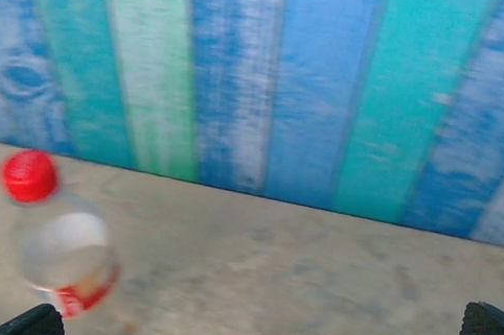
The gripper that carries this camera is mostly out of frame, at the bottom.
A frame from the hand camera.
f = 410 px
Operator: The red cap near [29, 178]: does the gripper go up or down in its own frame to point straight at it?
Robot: down
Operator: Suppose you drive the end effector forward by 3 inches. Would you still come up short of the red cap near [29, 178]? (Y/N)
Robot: Y
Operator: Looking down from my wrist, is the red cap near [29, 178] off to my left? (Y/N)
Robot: Y
